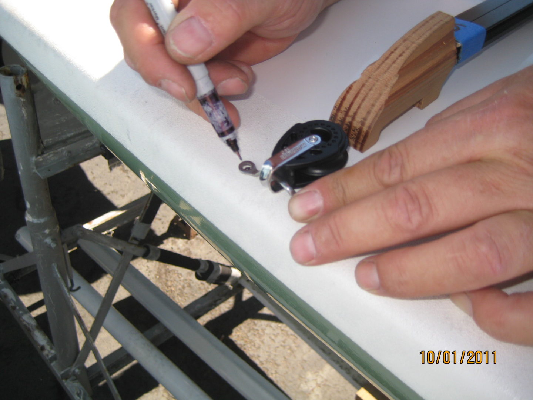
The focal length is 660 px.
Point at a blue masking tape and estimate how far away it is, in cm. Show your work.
Pixel: (468, 38)
Edges: (466, 60), (469, 21)
Apparent size = √((469 − 466)² + (60 − 21)²) = 39 px
Actual size ≈ 1.7 cm
Depth = focal length × actual size ÷ apparent size = 660 × 1.7 ÷ 39 = 28.8 cm
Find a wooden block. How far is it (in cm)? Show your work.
Pixel: (397, 80)
Edges: (345, 132), (454, 25)
Apparent size = √((454 − 345)² + (132 − 25)²) = 153 px
Actual size ≈ 5.9 cm
Depth = focal length × actual size ÷ apparent size = 660 × 5.9 ÷ 153 = 25.5 cm
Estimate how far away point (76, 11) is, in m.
0.324
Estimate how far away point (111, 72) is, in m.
0.291
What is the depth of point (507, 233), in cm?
21.0
